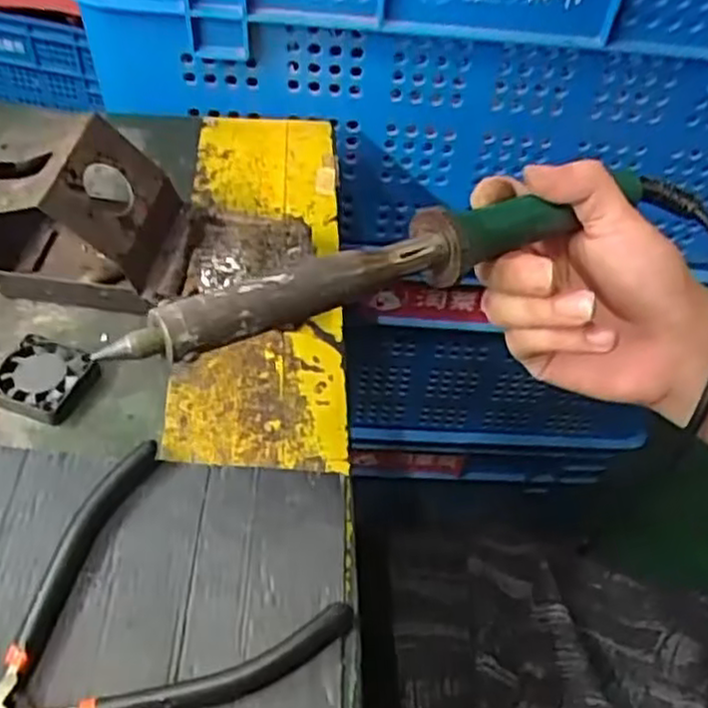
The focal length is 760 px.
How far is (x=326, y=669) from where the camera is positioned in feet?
0.996

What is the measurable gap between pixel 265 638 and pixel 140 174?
0.239 meters

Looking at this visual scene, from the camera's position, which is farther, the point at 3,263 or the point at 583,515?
the point at 583,515

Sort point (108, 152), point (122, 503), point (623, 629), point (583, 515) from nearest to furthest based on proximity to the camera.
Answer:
point (122, 503) → point (108, 152) → point (623, 629) → point (583, 515)

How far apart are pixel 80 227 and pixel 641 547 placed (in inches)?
40.17

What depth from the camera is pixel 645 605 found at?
447 mm

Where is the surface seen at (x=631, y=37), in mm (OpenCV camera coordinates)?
(188, -214, 512)

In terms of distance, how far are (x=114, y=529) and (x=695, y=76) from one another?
1.581 ft

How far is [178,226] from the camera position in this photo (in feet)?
1.401

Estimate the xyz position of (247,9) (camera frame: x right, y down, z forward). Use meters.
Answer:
(-0.069, -0.224, 0.504)

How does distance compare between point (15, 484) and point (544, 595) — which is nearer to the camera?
point (15, 484)

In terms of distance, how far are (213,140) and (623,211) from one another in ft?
0.993

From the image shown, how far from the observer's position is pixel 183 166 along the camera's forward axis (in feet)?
1.677

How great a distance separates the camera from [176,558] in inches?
12.94

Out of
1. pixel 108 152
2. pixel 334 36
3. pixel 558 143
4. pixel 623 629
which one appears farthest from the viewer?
pixel 558 143

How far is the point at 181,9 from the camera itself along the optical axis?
0.500 metres

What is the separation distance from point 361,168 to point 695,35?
254 millimetres

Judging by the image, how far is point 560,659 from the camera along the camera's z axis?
16.23 inches

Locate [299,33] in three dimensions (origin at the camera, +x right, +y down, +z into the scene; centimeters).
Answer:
(-3.6, -21.6, 51.9)

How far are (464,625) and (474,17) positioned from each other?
38.9 cm

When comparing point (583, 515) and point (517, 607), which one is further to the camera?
point (583, 515)

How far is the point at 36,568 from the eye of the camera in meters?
0.320

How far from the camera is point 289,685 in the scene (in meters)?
0.299
